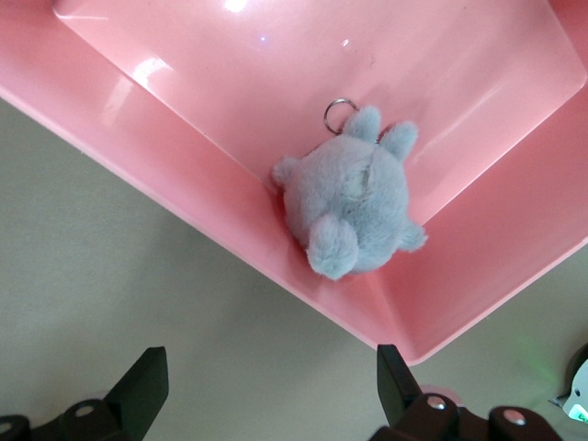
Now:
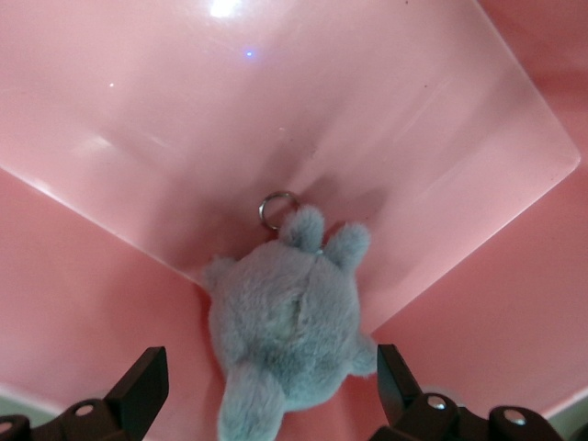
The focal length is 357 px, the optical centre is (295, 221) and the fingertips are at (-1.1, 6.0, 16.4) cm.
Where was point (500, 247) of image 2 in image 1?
[520, 155]
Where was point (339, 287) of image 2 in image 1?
[395, 168]
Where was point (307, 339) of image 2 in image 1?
[375, 197]
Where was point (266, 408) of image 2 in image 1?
[349, 239]
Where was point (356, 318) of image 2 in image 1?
[406, 197]
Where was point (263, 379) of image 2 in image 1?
[342, 224]
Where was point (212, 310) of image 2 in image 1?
[289, 190]
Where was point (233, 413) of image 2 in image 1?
[325, 238]
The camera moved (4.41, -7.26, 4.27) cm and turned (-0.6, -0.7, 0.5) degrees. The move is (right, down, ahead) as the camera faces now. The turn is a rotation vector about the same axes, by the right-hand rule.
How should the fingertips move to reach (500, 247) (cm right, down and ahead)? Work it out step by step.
Same point in image 1: (520, 155)
Lens distortion: small
Corrected for the turn = (520, 155) rotated by (0.6, 0.7, -0.5) degrees = (526, 149)
Disparity in y = 149 - 247 = -98 px
Pixels from centre = 149 - 221 = -72 px
Depth = (focal length * move down - pixels from centre * move ahead) / disparity = (357 * (-7.26) - (-72) * 4.27) / (-98) = (-2591.82 - (-307.44)) / (-98) = -2284.38 / (-98) = 23.3 cm
Right of the camera = (x - centre x) * depth / focal length = (500 - 295) * 23.3 / 357 = 13.4 cm
Down from the camera = (y - centre y) * depth / focal length = (247 - 221) * 23.3 / 357 = 1.7 cm
Offset = (right, down, depth) - fingertips = (13.4, 1.7, 23.3) - (-1.1, 6.0, 16.4) = (14.5, -4.3, 6.9) cm
Between the fingers? no
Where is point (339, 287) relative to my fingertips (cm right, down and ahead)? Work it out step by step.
Same point in image 1: (395, 168)
Lens distortion: small
Corrected for the turn = (395, 168) rotated by (0.6, 0.7, -0.5) degrees = (399, 163)
Disparity in y = 163 - 287 = -124 px
Pixels from centre = 163 - 221 = -58 px
Depth = (focal length * move down - pixels from centre * move ahead) / disparity = (357 * (-7.26) - (-58) * 4.27) / (-124) = (-2591.82 - (-247.66)) / (-124) = -2344.16 / (-124) = 18.9 cm
Right of the camera = (x - centre x) * depth / focal length = (339 - 295) * 18.9 / 357 = 2.3 cm
Down from the camera = (y - centre y) * depth / focal length = (287 - 221) * 18.9 / 357 = 3.5 cm
Offset = (right, down, depth) - fingertips = (2.3, 3.5, 18.9) - (-1.1, 6.0, 16.4) = (3.4, -2.5, 2.5) cm
Between the fingers? no
